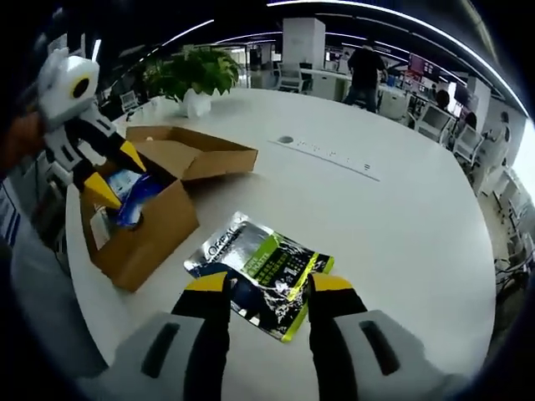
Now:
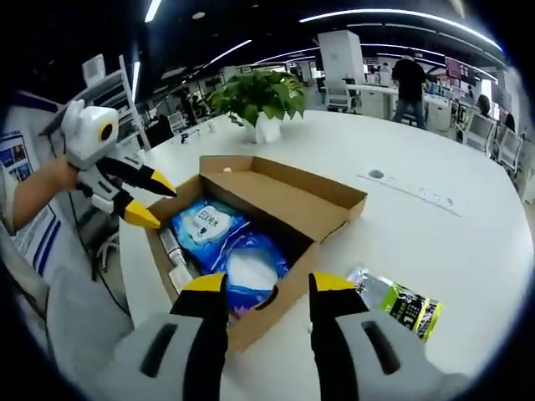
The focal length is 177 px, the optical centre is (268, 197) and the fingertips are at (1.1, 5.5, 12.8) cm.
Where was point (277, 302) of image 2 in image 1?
[148, 230]
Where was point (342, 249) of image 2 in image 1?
[227, 200]
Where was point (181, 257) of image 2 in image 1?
[104, 212]
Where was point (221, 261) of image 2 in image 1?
[124, 209]
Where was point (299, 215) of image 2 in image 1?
[175, 162]
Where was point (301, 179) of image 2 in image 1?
[200, 141]
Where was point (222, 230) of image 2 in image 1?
[131, 185]
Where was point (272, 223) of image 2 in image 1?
[159, 172]
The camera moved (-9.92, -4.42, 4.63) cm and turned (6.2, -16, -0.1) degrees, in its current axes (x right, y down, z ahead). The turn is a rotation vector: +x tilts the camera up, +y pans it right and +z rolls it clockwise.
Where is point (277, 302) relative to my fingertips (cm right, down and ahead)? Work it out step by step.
Same point in image 1: (148, 230)
Lens distortion: too large to triangulate
Depth by eye ≈ 15.0 cm
Right of the camera ≈ 1.0 cm
Down from the camera ≈ 10.2 cm
From the fingertips = (right, down, depth) − fingertips = (1.0, 10.2, 15.0) − (1.1, 5.5, 12.8) = (-0.1, 4.7, 2.2) cm
Between the fingers? no
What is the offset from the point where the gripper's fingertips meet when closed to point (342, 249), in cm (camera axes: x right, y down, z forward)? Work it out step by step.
Same point in image 1: (227, 200)
Lens distortion: too large to triangulate
Depth by eye ≈ 24.8 cm
Right of the camera ≈ 11.5 cm
Down from the camera ≈ 8.0 cm
From the fingertips = (right, down, depth) − fingertips = (11.5, 8.0, 24.8) − (1.1, 5.5, 12.8) = (10.4, 2.5, 12.0) cm
Between the fingers? no
